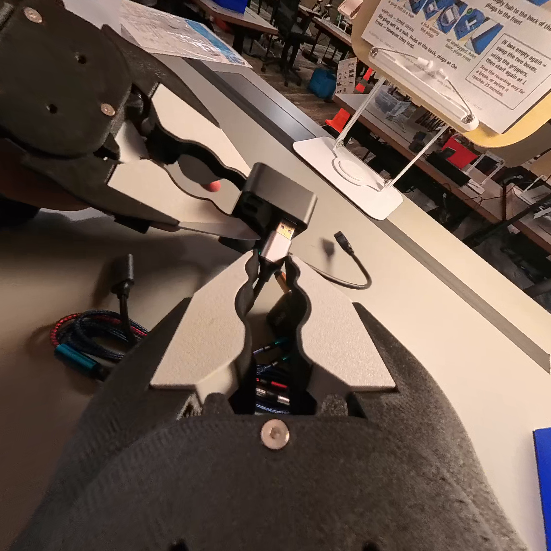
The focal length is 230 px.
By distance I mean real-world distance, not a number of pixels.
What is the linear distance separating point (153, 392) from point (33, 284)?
182 millimetres

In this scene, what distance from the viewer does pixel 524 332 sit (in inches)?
15.20

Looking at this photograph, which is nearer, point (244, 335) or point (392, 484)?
point (392, 484)

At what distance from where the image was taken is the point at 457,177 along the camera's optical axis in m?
1.306

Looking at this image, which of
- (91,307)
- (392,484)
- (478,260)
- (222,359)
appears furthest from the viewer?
(478,260)

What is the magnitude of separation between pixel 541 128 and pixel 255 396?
1869 mm

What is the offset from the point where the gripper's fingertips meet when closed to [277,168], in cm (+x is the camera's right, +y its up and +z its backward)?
(0.4, 16.4, -23.0)

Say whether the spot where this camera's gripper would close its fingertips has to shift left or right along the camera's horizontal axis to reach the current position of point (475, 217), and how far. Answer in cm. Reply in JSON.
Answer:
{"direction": "right", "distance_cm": 138.9}

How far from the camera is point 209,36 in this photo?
0.614 metres

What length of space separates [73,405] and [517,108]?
1.932 ft

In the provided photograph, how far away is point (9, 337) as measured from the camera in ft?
0.491

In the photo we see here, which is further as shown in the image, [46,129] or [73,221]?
[73,221]

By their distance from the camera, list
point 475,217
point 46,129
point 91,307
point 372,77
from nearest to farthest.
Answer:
point 46,129 → point 91,307 → point 475,217 → point 372,77

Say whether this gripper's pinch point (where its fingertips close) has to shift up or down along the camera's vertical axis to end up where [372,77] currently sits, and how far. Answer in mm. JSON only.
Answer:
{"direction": "up", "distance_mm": 3306}

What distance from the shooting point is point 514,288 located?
46.0 centimetres

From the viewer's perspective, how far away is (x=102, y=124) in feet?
0.399

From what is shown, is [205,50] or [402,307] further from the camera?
[205,50]

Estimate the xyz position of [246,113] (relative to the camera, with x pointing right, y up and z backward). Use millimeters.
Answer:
(-57, 318, -453)

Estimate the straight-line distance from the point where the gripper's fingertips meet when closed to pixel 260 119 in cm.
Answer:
42.8

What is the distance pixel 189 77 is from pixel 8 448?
0.578 m

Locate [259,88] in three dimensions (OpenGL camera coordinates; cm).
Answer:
(-3.7, 44.4, -55.0)

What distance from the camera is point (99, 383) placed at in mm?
154

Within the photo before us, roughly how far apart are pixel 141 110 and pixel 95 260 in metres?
0.127

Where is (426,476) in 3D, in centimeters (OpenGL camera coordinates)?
(2.9, -3.9, -4.5)

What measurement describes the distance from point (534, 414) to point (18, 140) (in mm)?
532

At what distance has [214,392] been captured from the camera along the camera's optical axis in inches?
2.59

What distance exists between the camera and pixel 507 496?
215 mm
